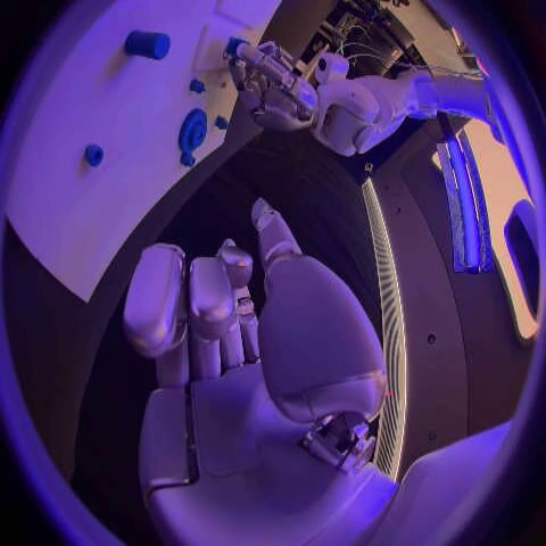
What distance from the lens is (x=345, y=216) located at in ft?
4.817

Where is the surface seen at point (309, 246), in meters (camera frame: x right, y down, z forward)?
(0.278, -0.141, 1.024)

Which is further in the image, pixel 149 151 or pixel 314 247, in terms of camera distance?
pixel 314 247

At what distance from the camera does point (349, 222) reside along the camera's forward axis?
147.9 cm

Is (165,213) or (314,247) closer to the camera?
(165,213)

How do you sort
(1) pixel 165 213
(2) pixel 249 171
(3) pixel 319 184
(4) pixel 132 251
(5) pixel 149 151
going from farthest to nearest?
(3) pixel 319 184
(2) pixel 249 171
(1) pixel 165 213
(4) pixel 132 251
(5) pixel 149 151

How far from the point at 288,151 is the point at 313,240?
2.905 feet

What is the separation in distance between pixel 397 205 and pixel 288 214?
1.635 m

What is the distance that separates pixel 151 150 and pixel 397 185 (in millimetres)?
2556

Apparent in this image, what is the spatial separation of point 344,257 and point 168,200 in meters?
1.242

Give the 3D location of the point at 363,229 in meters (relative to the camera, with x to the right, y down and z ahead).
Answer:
(1.144, -0.417, 1.629)

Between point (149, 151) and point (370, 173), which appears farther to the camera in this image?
point (370, 173)

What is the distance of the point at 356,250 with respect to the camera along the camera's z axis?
4.386 ft

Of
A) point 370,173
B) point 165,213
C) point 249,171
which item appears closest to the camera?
point 165,213

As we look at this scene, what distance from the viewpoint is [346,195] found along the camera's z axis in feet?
5.662

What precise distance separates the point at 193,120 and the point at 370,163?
3006 mm

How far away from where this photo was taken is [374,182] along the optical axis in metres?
2.063

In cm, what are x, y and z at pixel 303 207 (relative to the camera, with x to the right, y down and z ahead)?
(26.4, -40.6, 114.4)

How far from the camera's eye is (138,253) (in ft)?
0.721

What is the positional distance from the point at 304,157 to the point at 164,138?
5.655 ft

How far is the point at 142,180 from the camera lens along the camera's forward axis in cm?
14.6

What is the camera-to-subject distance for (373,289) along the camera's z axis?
1271mm

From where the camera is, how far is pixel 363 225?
1.665 metres
